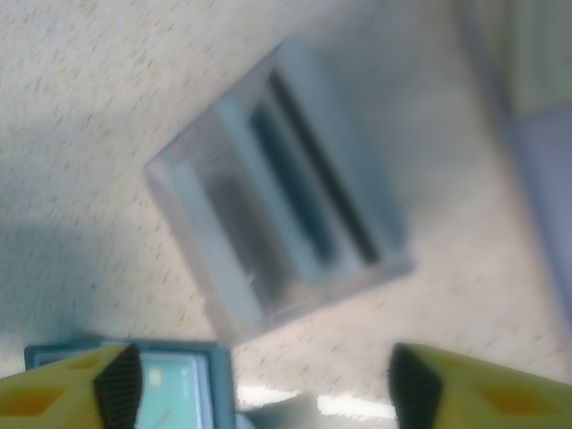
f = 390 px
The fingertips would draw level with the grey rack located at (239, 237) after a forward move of 7.9 cm.
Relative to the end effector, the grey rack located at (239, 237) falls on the left.
